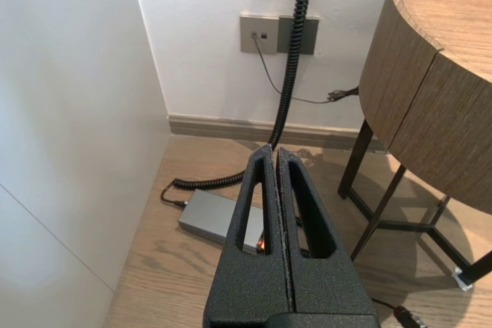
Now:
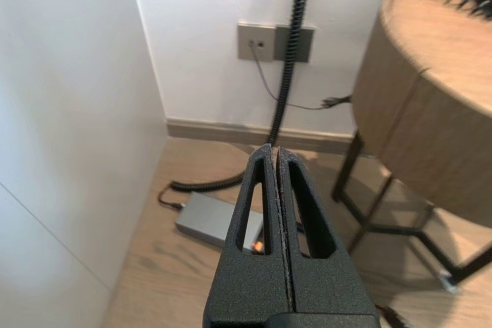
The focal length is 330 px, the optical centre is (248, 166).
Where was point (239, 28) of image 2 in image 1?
[241, 19]
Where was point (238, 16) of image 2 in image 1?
[240, 7]
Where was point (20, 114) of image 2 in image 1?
[15, 107]
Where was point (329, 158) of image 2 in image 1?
[335, 154]
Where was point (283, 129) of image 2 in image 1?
[288, 124]
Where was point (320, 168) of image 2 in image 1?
[326, 163]
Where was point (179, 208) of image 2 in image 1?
[182, 207]
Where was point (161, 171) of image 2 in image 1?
[164, 168]
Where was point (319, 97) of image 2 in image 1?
[325, 90]
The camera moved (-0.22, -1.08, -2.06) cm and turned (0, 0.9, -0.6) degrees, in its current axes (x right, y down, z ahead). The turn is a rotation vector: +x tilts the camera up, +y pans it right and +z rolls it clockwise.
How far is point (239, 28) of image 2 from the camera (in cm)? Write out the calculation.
In image 1: (241, 19)
Lens distortion: small
Corrected for the turn = (241, 19) rotated by (0, -0.9, 0.6) degrees = (237, 19)
Disparity in y = 19 − 28 = -9 px, too small to triangulate
Depth ≈ 74.9 cm
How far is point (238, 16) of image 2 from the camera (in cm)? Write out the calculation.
In image 1: (240, 7)
Lens distortion: small
Corrected for the turn = (240, 7) rotated by (0, -0.9, 0.6) degrees = (236, 7)
Disparity in y = 7 − 16 = -9 px, too small to triangulate
Depth ≈ 73.4 cm
